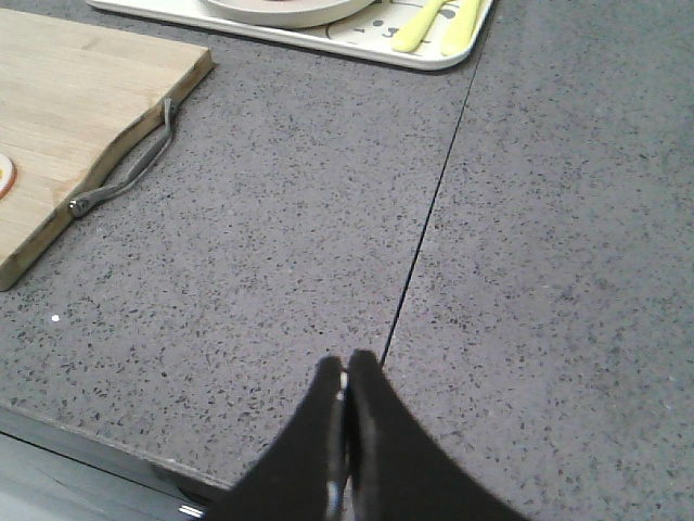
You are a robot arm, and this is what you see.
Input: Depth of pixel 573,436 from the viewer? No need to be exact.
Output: Pixel 573,436 sits about 24 cm away.
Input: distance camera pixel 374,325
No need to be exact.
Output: It's about 28 cm away.
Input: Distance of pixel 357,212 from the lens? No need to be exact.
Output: 34 cm or so.
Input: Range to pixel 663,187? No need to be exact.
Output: The depth is 34 cm.
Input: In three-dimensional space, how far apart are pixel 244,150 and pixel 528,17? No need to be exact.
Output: It's about 29 cm.
